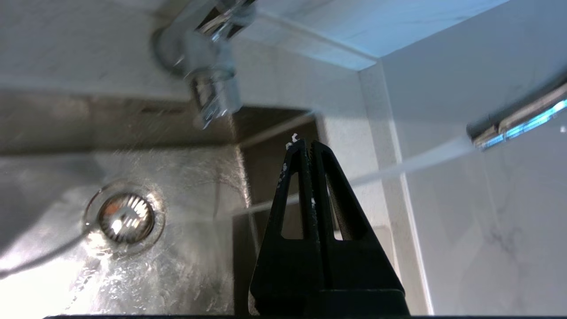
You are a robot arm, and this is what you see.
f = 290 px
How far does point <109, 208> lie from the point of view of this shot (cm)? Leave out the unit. 43.9
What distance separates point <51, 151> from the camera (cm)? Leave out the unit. 36.7
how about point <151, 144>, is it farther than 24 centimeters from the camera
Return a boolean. true
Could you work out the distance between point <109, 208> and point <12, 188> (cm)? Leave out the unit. 11.5
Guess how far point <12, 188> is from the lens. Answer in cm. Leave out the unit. 36.1
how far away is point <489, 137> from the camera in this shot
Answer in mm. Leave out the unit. 213
